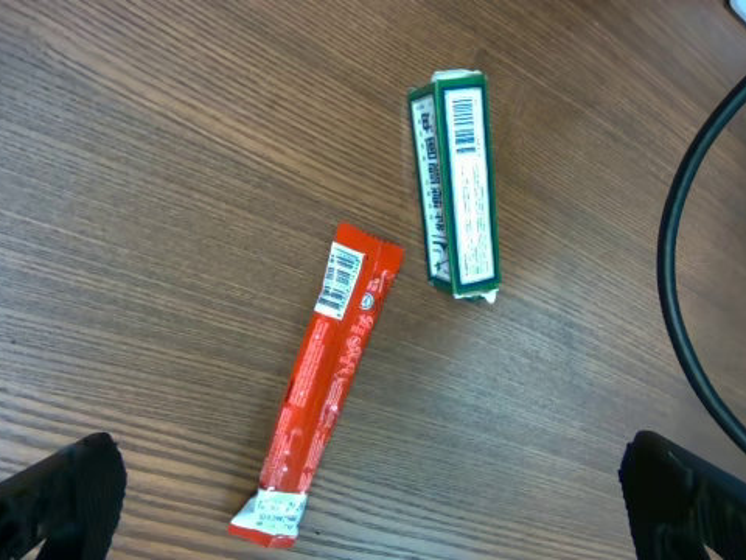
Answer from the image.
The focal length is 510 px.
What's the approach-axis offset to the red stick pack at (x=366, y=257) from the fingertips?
about 14.8 cm
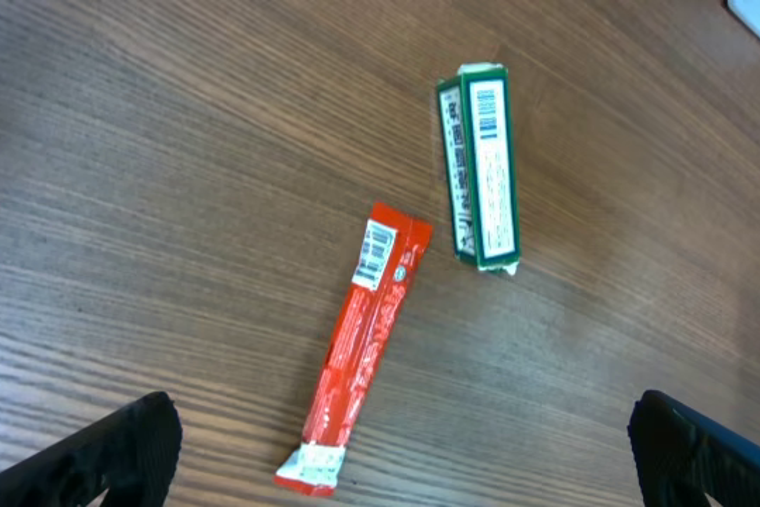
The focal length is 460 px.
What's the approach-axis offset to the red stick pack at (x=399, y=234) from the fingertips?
about 14.8 cm
